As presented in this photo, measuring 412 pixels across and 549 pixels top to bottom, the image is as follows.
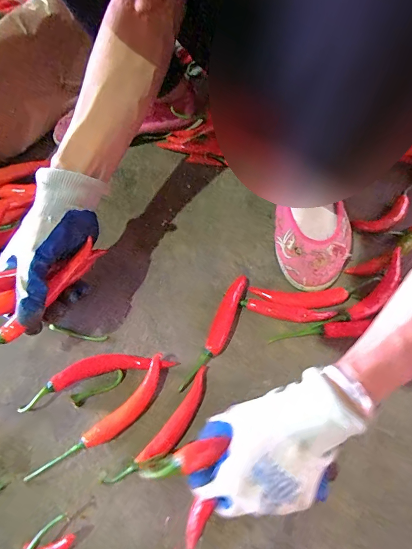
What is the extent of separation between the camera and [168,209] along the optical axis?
0.49 metres

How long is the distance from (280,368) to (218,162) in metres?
0.31

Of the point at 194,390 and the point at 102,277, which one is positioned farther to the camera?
the point at 102,277

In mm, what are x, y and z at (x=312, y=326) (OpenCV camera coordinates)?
(123, 60, 401)

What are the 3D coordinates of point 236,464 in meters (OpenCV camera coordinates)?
(0.023, 0.145, 0.261)

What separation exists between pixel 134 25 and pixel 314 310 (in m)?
0.35

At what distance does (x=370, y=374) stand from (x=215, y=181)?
348 millimetres

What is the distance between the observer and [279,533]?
30.3 centimetres

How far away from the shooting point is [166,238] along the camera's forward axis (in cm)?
46.8

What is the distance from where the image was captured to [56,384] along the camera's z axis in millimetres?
354

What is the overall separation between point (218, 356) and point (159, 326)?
7.8 cm

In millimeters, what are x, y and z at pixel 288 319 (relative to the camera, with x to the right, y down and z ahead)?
(98, 53, 410)

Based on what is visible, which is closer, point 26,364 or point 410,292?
point 410,292

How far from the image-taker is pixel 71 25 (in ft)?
1.77

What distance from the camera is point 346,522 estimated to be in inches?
12.41

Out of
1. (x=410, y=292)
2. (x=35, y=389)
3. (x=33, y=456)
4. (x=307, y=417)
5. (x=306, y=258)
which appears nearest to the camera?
(x=307, y=417)

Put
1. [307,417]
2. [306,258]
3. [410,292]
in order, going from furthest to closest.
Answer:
[306,258] > [410,292] > [307,417]

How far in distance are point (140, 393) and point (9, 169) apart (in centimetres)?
35.9

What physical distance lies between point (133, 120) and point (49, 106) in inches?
10.68

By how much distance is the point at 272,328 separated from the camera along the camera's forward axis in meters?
0.41

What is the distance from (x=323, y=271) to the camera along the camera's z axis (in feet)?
1.35

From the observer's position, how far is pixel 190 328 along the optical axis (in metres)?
0.40

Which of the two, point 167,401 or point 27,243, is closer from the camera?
point 27,243
